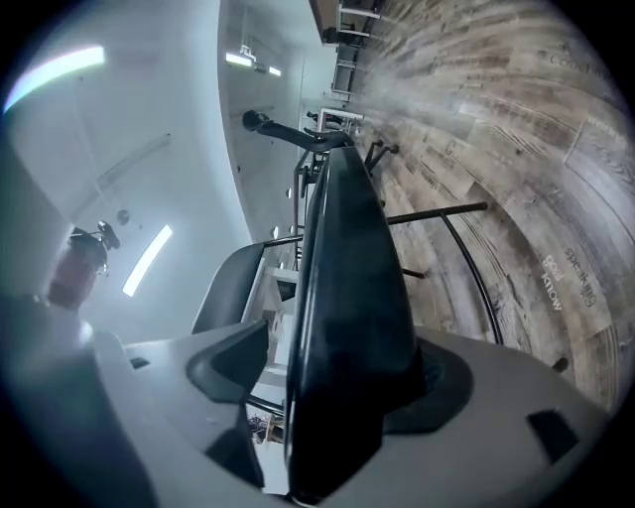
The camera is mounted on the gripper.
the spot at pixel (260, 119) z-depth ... 34.3 inches
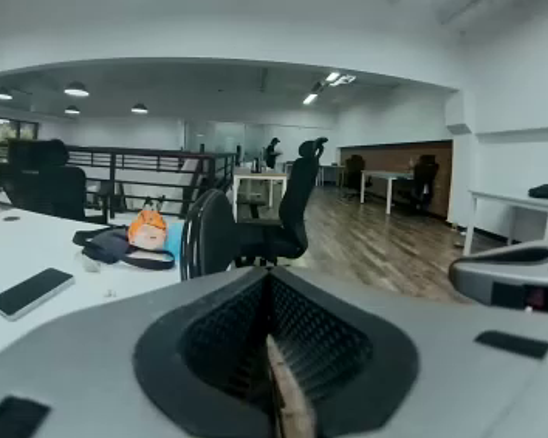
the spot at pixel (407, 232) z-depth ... 133.7 inches
